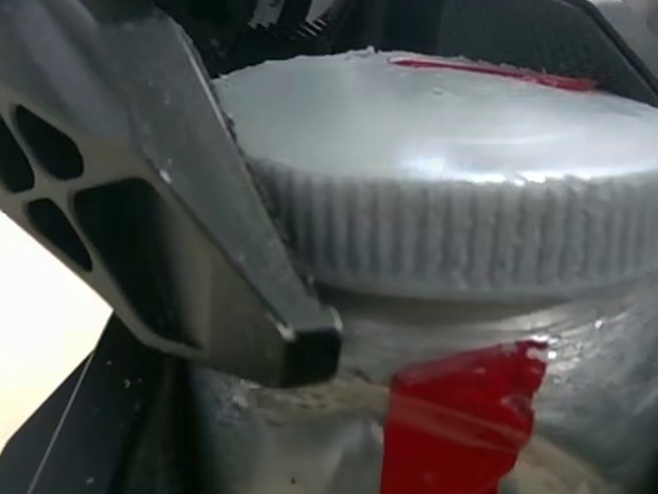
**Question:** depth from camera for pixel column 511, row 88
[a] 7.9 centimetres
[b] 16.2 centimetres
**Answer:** [a]

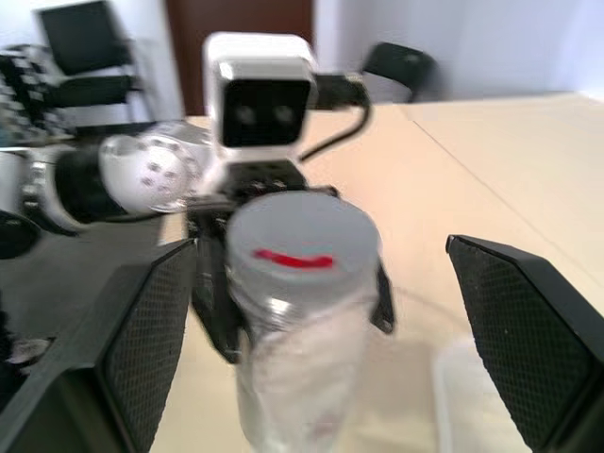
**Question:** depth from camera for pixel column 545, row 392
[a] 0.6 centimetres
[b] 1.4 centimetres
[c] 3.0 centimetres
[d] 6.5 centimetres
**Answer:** [d]

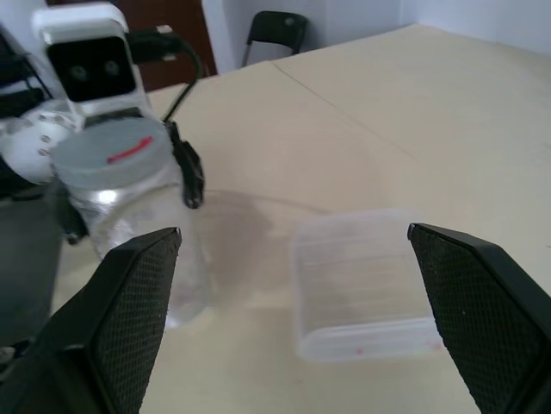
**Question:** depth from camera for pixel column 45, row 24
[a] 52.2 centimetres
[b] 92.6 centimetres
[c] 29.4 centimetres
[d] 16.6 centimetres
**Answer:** [d]

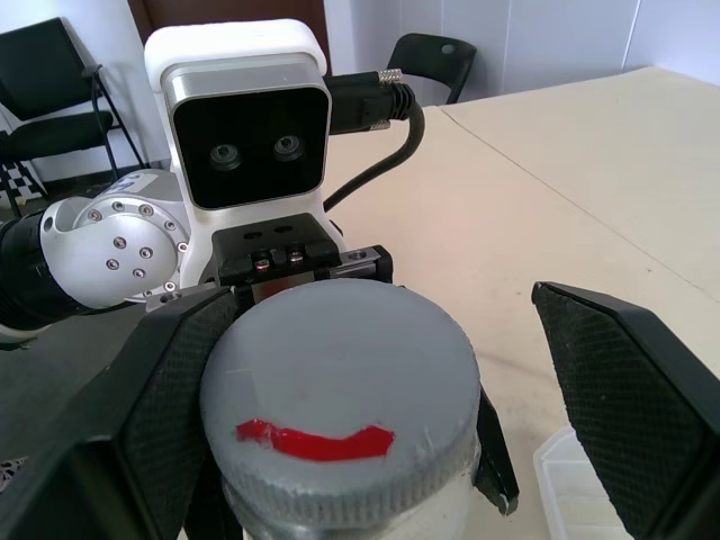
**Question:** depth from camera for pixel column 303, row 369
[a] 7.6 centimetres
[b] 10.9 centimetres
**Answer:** [a]

